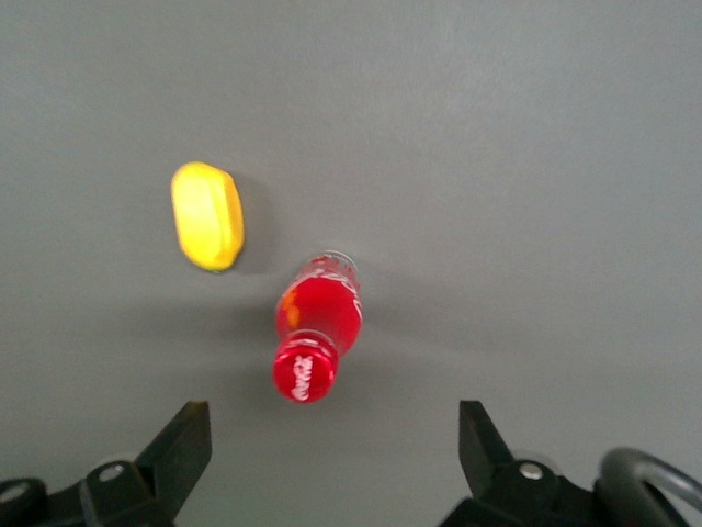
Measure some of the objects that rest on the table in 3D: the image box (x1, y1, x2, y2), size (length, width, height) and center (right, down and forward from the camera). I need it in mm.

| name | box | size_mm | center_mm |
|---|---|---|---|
| yellow plastic object | [171, 161, 245, 271] | [79, 41, 50] | [-103, -35, 320] |

